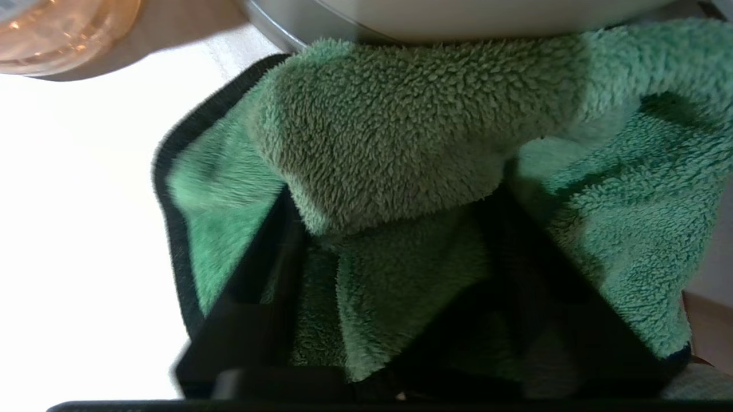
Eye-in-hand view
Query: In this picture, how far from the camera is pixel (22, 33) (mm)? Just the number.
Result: 92
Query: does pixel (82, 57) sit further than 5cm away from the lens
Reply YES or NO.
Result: YES
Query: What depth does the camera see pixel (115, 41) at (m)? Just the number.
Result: 0.109
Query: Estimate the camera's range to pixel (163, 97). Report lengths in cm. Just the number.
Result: 11.6
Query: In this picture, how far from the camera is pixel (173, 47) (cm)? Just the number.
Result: 11.4
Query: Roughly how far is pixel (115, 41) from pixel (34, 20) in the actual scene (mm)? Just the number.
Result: 19
